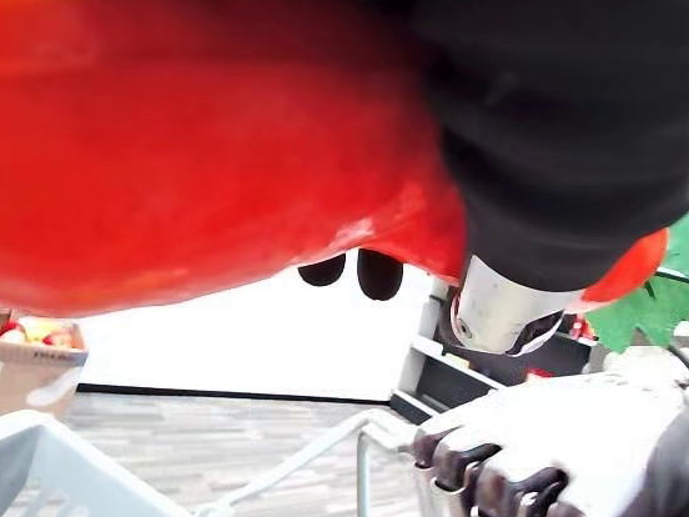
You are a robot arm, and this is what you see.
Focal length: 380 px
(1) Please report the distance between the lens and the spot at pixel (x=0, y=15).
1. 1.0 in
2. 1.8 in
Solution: 2
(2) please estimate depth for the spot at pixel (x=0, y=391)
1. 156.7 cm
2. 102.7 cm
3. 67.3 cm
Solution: 2
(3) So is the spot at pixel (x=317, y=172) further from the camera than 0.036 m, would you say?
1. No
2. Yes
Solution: 2
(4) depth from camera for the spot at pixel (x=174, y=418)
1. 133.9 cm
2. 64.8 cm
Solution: 1
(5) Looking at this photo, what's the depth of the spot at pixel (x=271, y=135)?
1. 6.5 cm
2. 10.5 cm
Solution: 1
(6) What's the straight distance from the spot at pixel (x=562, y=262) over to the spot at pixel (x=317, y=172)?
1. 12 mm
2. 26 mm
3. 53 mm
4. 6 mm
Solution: 3
